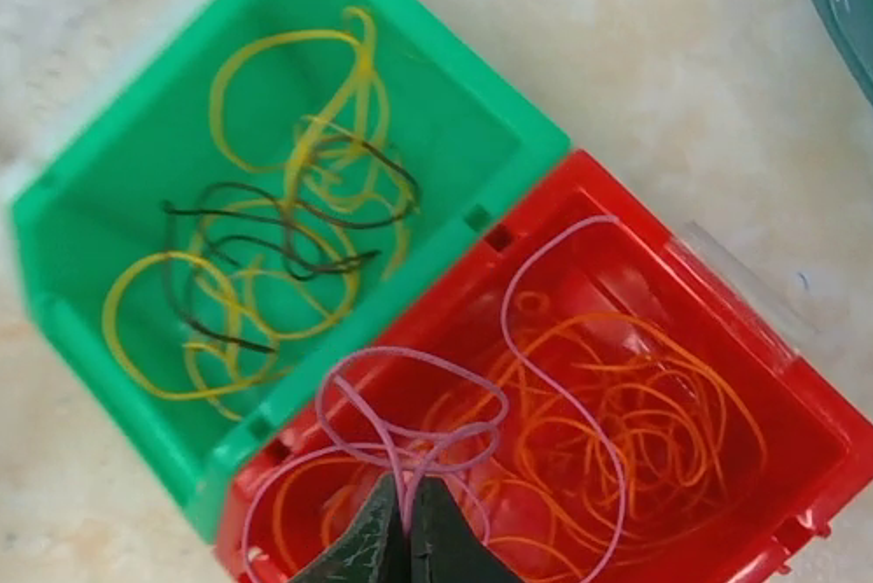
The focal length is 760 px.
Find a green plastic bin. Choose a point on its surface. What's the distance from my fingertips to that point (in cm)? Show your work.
Where the fingertips would meet: at (414, 489), depth ≈ 14.9 cm
Green plastic bin: at (473, 135), depth ≈ 23.5 cm
Forward = object depth - fingertip depth = 23.5 - 14.9 = 8.6 cm
Right of the fingertips ≈ 1.6 cm
Down from the fingertips ≈ -9.8 cm
Straight-line distance = √(forward² + right² + down²) = √(8.6² + 1.6² + (-9.8)²) = 13.1 cm
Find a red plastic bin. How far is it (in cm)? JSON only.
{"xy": [621, 270], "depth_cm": 22.3}
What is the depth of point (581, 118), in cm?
29.7
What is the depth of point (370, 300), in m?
0.222
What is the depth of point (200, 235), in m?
0.293
